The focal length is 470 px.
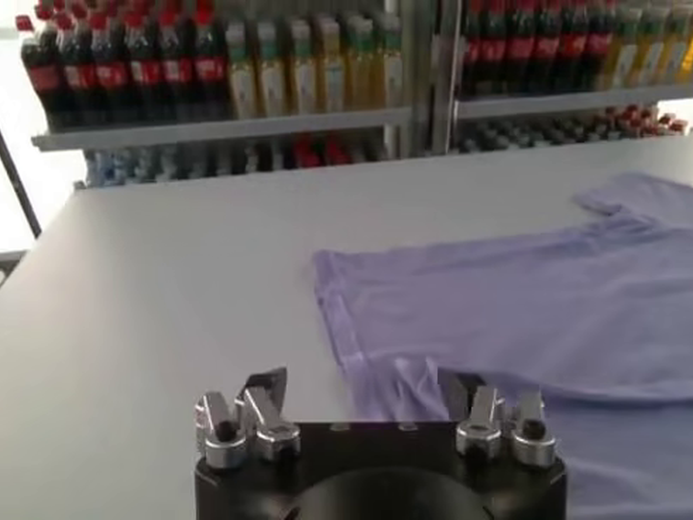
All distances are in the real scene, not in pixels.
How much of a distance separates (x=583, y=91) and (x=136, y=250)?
1216 millimetres

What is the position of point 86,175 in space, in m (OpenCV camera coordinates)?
(-0.708, -0.228, 1.246)

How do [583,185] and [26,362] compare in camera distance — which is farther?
[583,185]

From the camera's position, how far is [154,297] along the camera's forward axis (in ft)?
1.360

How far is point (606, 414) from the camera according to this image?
302 millimetres

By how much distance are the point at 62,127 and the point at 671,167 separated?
1194 mm

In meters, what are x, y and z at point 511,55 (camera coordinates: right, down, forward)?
(0.413, -0.510, 1.164)

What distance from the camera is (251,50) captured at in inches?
41.78

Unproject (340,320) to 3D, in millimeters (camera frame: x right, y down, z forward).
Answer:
(-5, 50, 389)

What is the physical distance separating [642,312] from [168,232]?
47.3 centimetres

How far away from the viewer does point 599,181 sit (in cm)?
62.0

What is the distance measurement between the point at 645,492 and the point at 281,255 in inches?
13.65

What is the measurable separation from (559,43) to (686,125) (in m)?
0.704

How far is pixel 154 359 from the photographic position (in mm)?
350

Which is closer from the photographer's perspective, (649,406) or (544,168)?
(649,406)

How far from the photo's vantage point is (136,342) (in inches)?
14.39

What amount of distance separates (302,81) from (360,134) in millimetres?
326

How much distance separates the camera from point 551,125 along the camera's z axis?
1474 mm

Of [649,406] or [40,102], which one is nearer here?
[649,406]

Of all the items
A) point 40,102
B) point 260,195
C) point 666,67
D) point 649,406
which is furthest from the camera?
point 666,67

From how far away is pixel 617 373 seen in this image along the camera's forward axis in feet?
1.103

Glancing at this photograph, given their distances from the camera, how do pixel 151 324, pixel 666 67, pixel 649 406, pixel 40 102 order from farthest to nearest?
pixel 666 67
pixel 40 102
pixel 151 324
pixel 649 406

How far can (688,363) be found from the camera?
1.118 ft
